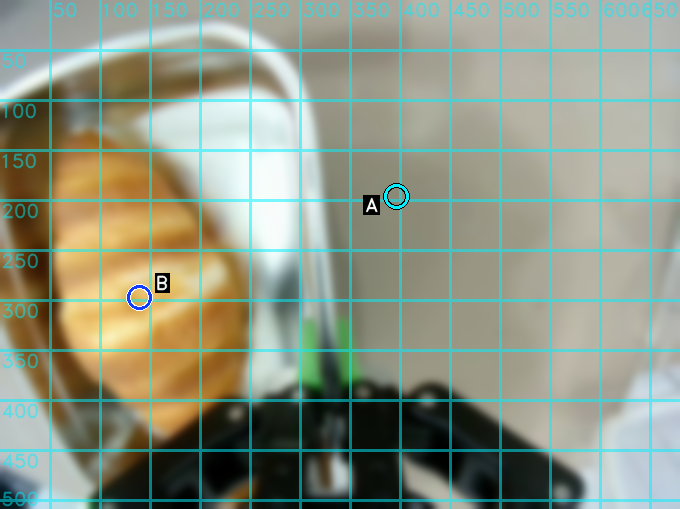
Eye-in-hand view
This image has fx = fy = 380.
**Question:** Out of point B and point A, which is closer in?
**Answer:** I'd say point B.

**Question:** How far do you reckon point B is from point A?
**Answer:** Estimated: 0.121 m.

